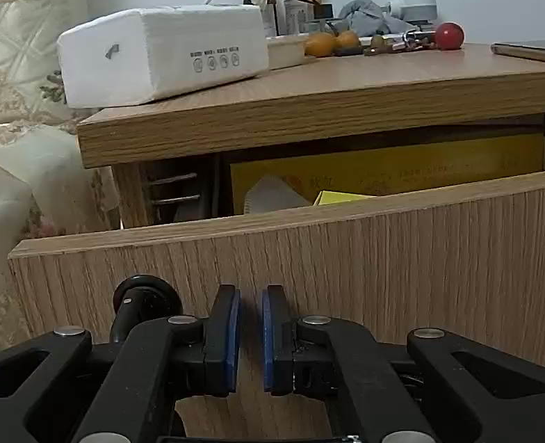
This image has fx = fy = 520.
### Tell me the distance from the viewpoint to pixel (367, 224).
It's about 161 millimeters away.

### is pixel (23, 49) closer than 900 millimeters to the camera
yep

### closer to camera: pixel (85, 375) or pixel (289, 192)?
Pixel (85, 375) is nearer the lens.

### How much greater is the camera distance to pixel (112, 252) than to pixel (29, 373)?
71 millimeters, approximately.

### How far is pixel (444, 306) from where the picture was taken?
Depth: 172 millimeters.

